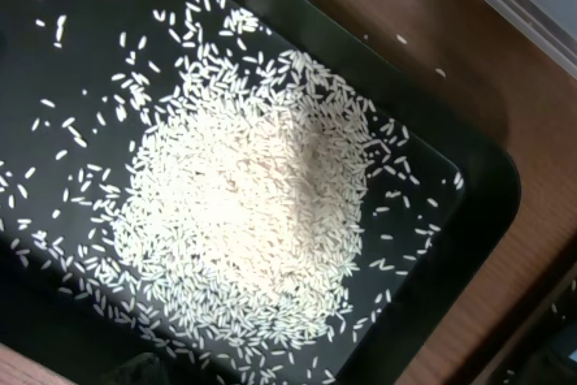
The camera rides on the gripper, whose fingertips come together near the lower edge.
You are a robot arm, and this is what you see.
Operator: For alignment with the black tray at (x=0, y=297), would you move the gripper left or right?
Robot: Should be left.
Operator: please estimate depth for the black tray at (x=0, y=297)
Measure in meters.
Robot: Approximately 0.193 metres.
